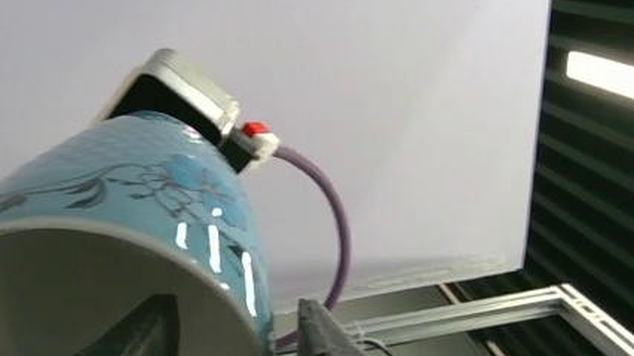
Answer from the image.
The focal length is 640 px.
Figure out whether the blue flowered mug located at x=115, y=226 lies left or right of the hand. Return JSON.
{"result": "left"}
